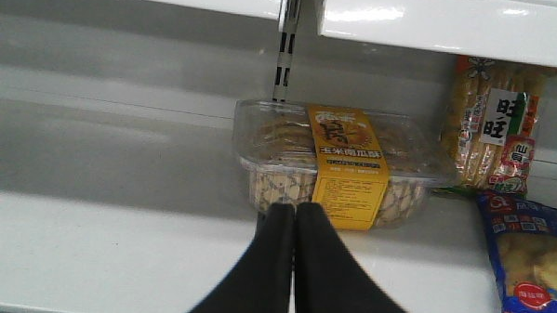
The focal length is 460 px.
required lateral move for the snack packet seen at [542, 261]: Right
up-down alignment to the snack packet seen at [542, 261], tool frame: 223 mm down
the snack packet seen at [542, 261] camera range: 458 mm
